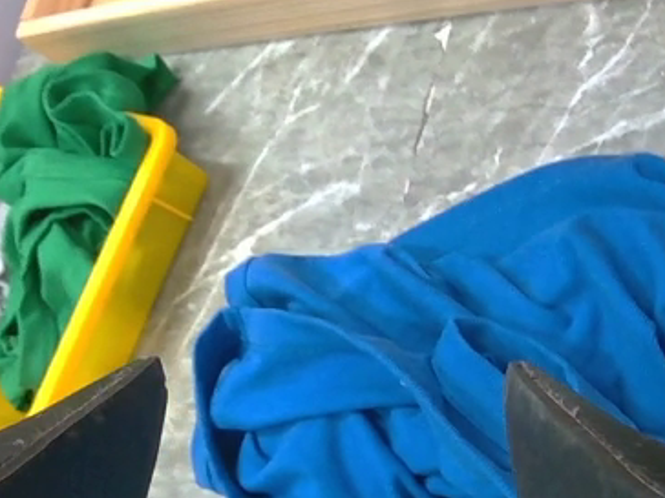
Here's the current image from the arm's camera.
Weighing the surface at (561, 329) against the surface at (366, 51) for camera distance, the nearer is the surface at (561, 329).
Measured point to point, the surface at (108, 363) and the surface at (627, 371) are 34 cm apart.
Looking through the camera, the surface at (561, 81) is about 40 cm away.
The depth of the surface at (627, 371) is 29 cm.
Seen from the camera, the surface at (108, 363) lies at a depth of 49 cm.
